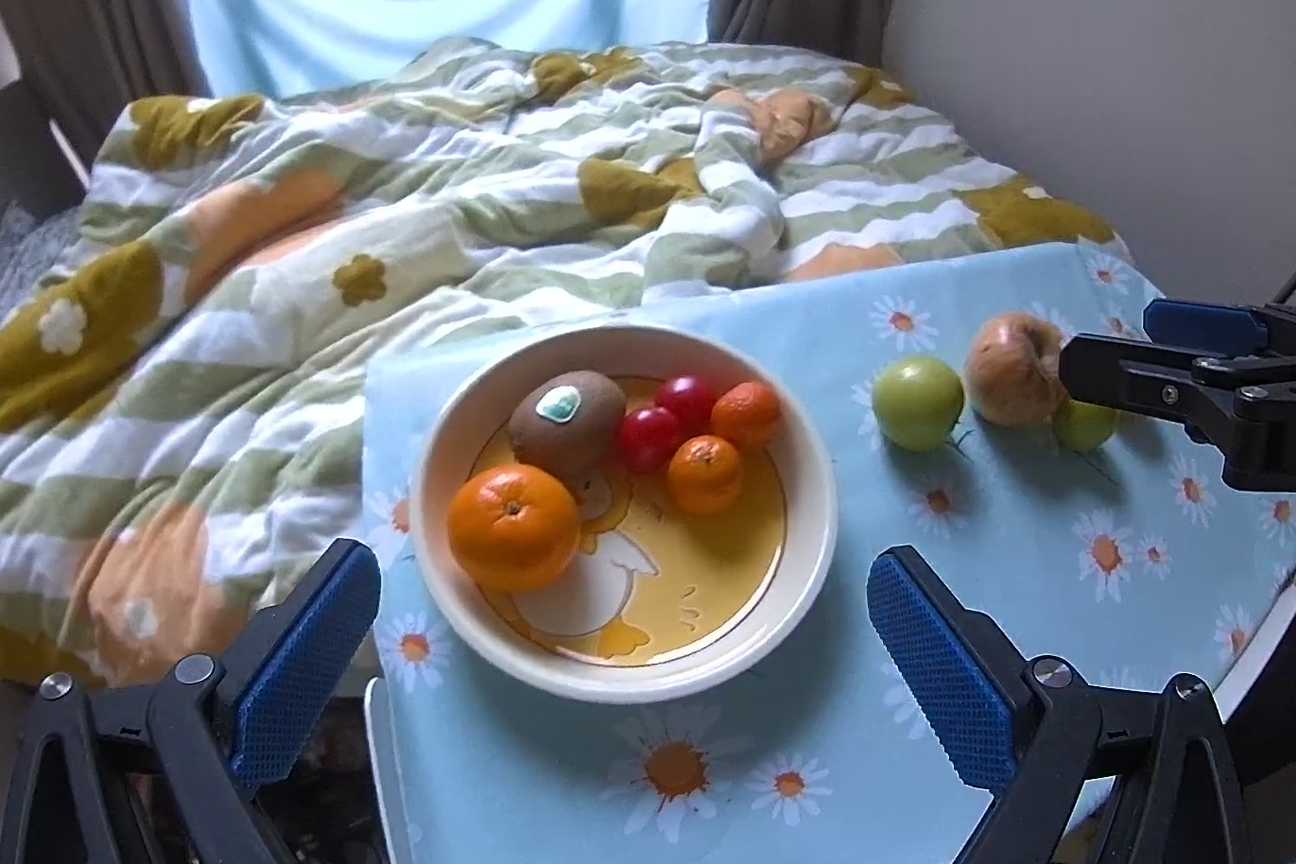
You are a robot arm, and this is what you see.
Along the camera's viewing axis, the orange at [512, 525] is 23 centimeters out.
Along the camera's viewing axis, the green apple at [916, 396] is 28 centimeters out.
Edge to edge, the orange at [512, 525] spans 6 centimeters.
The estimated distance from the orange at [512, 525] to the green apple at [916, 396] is 21 centimeters.
